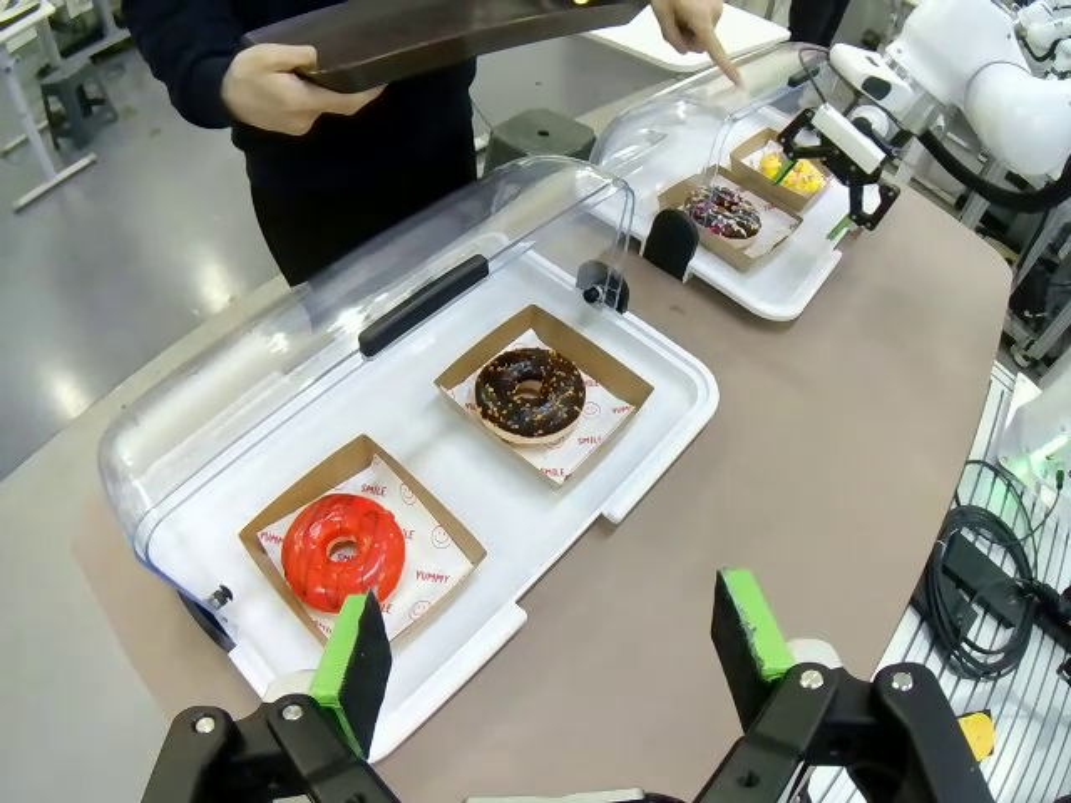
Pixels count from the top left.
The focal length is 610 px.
Would moving the gripper rightward in the image take it from the red-glazed donut located at column 337, row 519 toward the chocolate donut located at column 529, row 388?
Yes.
If I drag the chocolate donut located at column 529, row 388 straight toward the red-glazed donut located at column 337, row 519, which way does it move in the image, right or left?
Left.
